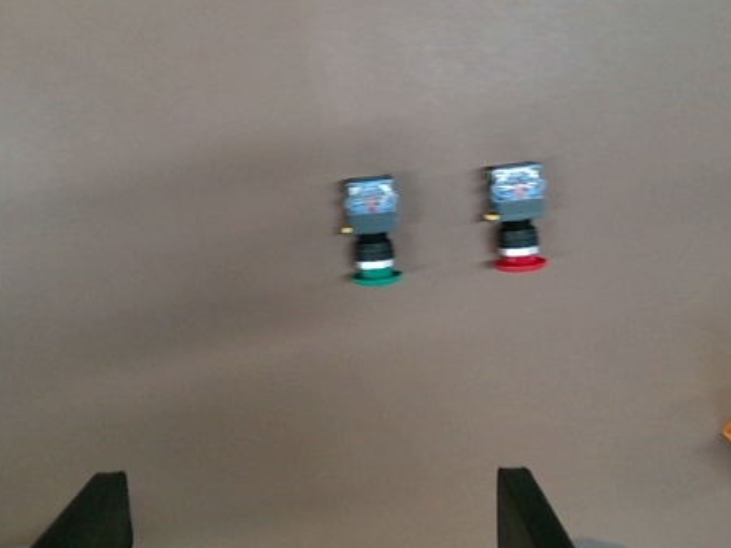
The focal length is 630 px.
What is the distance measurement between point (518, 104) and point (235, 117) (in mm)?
205

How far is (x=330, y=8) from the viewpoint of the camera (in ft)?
1.412

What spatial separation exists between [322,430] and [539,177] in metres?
0.263

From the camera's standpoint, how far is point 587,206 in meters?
0.469

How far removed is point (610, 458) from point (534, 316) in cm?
14.4

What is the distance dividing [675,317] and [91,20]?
1.607ft

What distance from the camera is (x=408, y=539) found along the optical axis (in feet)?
1.788

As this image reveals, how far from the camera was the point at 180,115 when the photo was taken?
17.69 inches

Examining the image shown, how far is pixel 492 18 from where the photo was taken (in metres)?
0.433

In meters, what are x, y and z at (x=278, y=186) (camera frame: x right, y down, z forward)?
(-0.064, -0.065, 0.463)

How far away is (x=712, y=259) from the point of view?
481mm

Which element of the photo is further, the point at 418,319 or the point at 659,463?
the point at 659,463

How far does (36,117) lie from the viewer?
449 millimetres

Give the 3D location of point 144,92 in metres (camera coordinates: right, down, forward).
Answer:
(-0.160, -0.131, 0.445)

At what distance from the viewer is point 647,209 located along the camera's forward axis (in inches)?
18.50

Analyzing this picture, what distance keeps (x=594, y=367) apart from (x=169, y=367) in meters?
0.340

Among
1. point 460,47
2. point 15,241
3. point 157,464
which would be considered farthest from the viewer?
point 157,464

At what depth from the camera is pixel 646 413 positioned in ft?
1.689

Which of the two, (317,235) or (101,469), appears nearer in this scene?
(317,235)

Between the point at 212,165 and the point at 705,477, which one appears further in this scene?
the point at 705,477

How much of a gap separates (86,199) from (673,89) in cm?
43.9

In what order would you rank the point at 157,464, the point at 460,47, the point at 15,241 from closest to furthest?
the point at 460,47
the point at 15,241
the point at 157,464

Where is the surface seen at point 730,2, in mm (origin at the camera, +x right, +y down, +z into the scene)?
(255, -190, 432)
